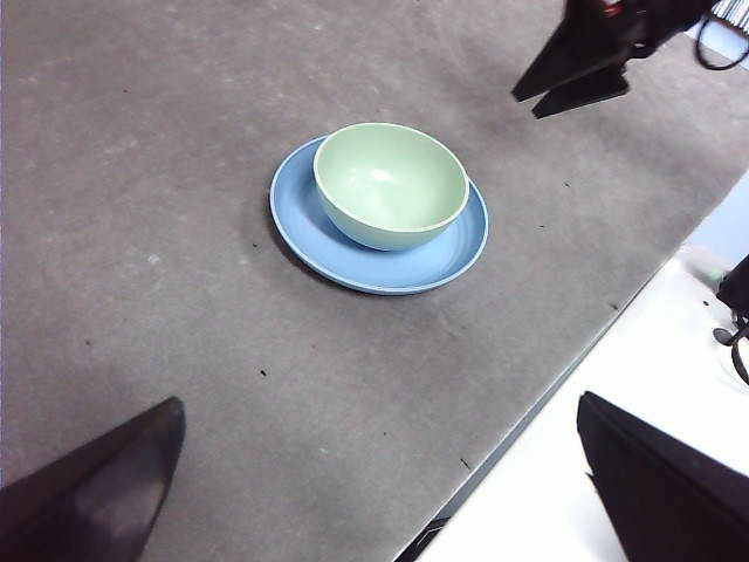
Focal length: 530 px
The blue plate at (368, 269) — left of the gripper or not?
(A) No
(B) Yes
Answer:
B
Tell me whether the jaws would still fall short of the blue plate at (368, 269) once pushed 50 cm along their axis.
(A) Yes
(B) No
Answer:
B
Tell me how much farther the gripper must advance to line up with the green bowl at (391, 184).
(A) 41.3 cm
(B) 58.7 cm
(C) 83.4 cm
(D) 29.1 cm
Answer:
A
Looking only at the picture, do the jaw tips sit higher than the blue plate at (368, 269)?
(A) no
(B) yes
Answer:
A
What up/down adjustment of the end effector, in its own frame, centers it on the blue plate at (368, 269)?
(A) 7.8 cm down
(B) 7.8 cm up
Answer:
A
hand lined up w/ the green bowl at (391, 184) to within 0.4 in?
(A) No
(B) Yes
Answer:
A
